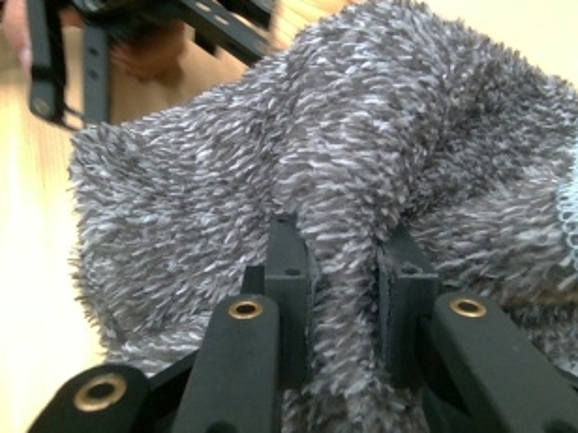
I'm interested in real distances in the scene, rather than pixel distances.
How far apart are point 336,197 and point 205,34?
155mm

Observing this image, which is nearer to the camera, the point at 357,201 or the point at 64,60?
the point at 357,201

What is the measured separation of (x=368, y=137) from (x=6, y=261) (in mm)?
199

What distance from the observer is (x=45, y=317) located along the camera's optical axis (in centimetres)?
18.5

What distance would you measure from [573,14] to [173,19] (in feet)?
0.617

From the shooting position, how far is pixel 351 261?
0.263 feet

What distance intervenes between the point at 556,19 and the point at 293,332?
0.676 feet

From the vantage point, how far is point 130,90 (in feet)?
0.870

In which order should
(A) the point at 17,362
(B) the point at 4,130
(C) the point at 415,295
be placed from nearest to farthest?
1. (C) the point at 415,295
2. (A) the point at 17,362
3. (B) the point at 4,130

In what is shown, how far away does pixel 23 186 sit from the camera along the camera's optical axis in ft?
0.754

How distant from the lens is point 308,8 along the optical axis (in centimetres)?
29.6

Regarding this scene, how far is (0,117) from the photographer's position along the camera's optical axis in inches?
10.45

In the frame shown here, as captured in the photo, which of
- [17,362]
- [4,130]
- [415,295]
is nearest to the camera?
[415,295]

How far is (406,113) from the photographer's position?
88 millimetres

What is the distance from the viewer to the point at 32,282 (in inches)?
7.69

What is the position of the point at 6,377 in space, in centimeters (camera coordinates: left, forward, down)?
(11.7, 17.1, 6.7)

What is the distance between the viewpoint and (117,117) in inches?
9.94

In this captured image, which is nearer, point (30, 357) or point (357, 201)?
point (357, 201)

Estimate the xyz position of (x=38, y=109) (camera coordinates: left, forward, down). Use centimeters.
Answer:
(11.1, 18.2, -4.7)

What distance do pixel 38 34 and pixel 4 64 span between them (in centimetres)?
16.0

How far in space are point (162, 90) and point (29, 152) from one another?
87 millimetres

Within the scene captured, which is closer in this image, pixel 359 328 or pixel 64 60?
pixel 359 328

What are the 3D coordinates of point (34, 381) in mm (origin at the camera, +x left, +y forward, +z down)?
(104, 169, 68)
